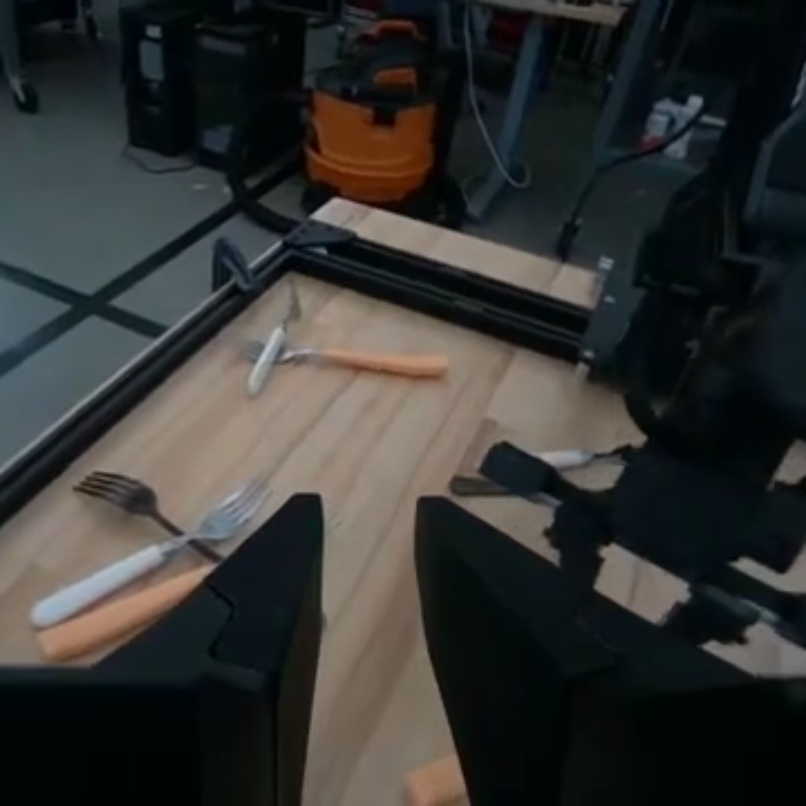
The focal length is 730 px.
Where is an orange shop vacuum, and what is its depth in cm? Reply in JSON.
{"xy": [386, 97], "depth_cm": 253.8}
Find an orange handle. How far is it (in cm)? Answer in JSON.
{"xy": [77, 636], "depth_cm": 42.2}
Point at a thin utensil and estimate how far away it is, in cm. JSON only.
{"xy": [101, 484], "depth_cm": 51.1}
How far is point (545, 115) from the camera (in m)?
3.700
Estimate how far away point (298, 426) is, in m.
0.582
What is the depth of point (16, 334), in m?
2.074
